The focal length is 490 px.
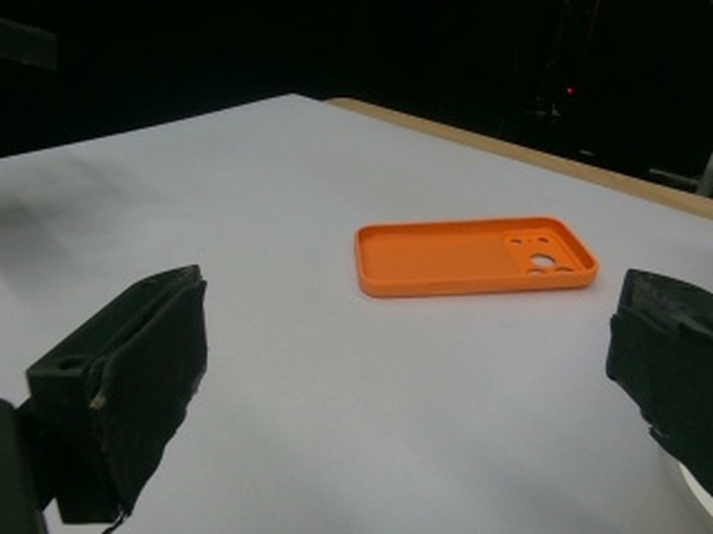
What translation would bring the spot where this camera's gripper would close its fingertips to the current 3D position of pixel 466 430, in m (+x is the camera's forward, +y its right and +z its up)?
(0.106, 0.041, -0.068)

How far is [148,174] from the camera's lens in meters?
0.455

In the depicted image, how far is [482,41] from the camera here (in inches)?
55.85

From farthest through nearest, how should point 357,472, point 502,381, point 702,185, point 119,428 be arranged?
point 702,185, point 502,381, point 357,472, point 119,428

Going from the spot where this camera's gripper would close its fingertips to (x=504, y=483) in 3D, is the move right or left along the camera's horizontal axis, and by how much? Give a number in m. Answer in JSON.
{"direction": "right", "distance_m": 0.051}

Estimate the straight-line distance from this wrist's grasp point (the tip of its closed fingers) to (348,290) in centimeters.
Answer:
19.4

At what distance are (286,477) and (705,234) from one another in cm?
35.8

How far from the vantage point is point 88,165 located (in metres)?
0.471

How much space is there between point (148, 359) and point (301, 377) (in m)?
0.181

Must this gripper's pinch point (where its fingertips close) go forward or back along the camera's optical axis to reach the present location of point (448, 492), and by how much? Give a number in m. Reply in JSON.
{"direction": "forward", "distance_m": 0.081}

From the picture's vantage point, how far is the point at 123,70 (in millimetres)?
1007

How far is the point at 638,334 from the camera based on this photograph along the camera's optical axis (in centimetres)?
8.1

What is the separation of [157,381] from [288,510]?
0.138 meters

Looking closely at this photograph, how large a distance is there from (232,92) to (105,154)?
86.3cm

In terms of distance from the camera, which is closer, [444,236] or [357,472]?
[357,472]

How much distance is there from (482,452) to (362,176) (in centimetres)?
29.9

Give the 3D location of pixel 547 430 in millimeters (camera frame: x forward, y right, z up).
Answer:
(218, 86, -74)

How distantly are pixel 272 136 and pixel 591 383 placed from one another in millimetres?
423

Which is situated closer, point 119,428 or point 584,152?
point 119,428

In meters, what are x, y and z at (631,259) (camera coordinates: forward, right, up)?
(0.339, 0.194, 0.006)

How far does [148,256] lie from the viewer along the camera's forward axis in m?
0.337

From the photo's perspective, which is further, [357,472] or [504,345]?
[504,345]

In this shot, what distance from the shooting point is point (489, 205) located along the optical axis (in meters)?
0.405

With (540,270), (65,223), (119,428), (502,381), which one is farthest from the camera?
(65,223)

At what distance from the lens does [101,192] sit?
0.422 m

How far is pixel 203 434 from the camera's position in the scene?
0.708 feet

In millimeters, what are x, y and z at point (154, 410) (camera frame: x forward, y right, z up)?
(72, -30, -21)
